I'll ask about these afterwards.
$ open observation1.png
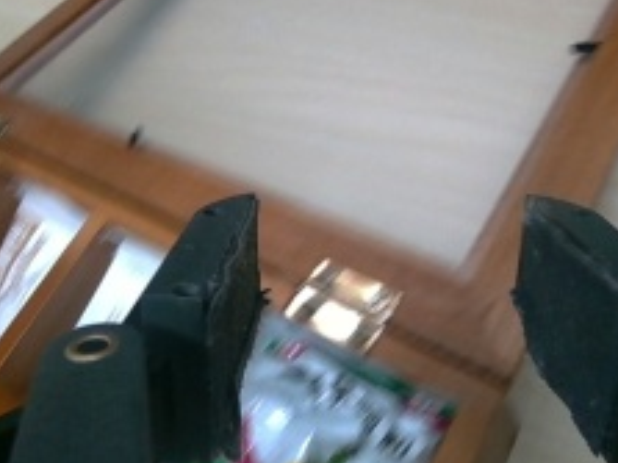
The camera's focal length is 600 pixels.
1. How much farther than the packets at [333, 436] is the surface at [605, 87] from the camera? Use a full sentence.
The additional distance from the camera to the surface at [605, 87], beyond the packets at [333, 436], is 2.6 centimeters.
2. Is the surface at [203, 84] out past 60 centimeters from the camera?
no
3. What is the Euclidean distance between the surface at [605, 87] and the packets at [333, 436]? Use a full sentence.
A straight line from the surface at [605, 87] to the packets at [333, 436] would be 12.0 centimeters long.
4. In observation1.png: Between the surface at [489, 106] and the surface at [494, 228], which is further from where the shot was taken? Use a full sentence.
Of the surface at [494, 228] and the surface at [489, 106], the camera is farther from the surface at [489, 106].
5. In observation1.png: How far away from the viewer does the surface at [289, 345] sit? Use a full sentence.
The distance between the camera and the surface at [289, 345] comes out to 15.1 centimeters.
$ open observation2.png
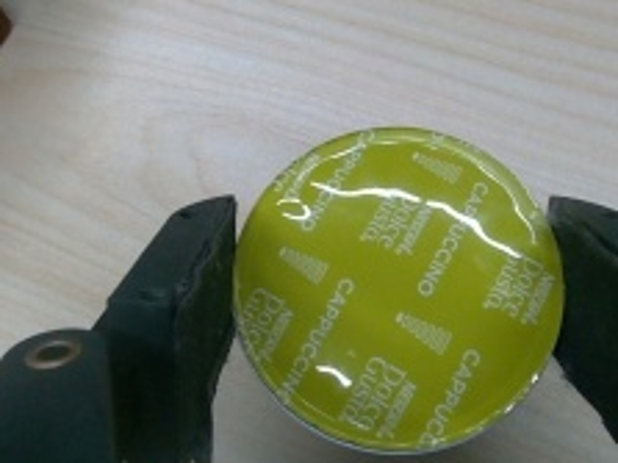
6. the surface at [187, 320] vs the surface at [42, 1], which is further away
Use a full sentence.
Given the surface at [187, 320] and the surface at [42, 1], the farther one from the lens is the surface at [42, 1].
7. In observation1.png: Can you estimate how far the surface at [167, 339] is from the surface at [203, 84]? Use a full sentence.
The actual distance between the surface at [203, 84] and the surface at [167, 339] is close to 22.4 centimeters.
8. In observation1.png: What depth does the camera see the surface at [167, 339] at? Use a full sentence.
In camera coordinates, the surface at [167, 339] has a depth of 7.0 centimeters.
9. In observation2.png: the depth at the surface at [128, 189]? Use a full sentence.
Measured from the camera, the surface at [128, 189] is 15.8 centimeters away.
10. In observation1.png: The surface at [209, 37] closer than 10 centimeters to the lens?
no
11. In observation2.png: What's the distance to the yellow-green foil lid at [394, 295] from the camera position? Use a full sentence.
The scene depth at the yellow-green foil lid at [394, 295] is 8.3 centimeters.
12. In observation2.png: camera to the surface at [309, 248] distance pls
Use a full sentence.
Looking through the camera, the surface at [309, 248] is about 8.7 centimeters away.
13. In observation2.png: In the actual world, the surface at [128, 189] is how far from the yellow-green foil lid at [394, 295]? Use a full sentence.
Measured in 3D, the distance from the surface at [128, 189] to the yellow-green foil lid at [394, 295] is 9.6 centimeters.
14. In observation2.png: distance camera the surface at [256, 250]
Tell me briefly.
The scene depth at the surface at [256, 250] is 8.9 centimeters.
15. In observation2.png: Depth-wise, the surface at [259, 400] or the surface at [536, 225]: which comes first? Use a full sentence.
Looking at the surface at [259, 400] and the surface at [536, 225], what sits nearer the lens is the surface at [536, 225].
